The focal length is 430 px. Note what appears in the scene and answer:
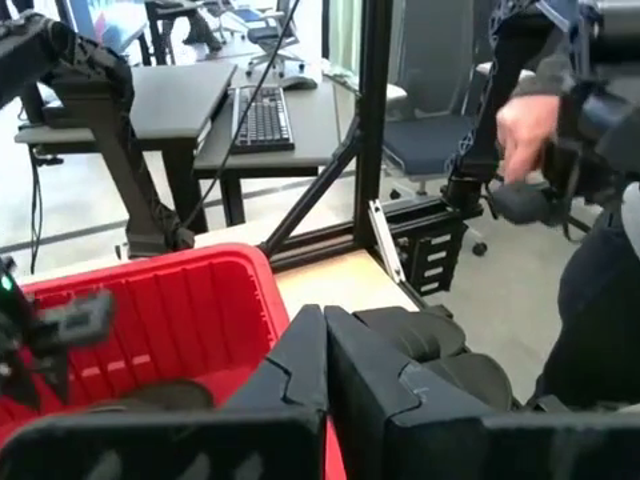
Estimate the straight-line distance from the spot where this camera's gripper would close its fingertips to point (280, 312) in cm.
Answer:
32.3

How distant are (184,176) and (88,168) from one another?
8.057 feet

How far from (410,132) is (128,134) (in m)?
1.750

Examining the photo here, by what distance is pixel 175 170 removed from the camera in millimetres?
1014

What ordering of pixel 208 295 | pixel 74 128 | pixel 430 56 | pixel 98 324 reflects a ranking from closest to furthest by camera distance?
pixel 98 324
pixel 208 295
pixel 74 128
pixel 430 56

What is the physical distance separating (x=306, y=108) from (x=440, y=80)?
3.785 ft

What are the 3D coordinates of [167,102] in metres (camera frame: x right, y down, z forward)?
(-0.413, -0.373, 1.138)

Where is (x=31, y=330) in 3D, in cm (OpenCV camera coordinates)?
(-23.4, 7.3, 32.9)

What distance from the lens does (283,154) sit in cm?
103.3

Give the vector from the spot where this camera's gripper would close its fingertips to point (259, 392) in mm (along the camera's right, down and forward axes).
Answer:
(-10, 2, -47)

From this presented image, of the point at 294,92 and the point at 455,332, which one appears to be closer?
the point at 455,332

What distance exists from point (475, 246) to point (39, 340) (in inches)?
83.99

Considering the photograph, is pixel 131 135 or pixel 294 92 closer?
pixel 131 135

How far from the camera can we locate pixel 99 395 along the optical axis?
1.755 ft

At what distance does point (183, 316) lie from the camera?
0.520 meters

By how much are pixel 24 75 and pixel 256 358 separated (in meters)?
0.411

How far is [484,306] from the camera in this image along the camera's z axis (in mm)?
1933

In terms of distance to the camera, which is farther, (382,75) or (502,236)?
(502,236)

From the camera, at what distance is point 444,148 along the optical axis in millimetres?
1955

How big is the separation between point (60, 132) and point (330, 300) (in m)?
0.783

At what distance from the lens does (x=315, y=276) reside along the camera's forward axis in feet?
2.555

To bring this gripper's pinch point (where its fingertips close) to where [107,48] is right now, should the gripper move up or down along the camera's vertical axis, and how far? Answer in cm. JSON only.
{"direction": "up", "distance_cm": 22.6}

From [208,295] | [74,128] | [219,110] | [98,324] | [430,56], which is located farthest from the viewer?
[430,56]

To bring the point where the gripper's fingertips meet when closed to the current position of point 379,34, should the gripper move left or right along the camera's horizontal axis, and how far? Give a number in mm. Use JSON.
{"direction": "right", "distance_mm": 83}

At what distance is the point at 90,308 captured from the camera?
0.344m

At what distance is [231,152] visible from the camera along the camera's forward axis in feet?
3.403

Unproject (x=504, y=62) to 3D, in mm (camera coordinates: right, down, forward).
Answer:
(264, -256, 645)
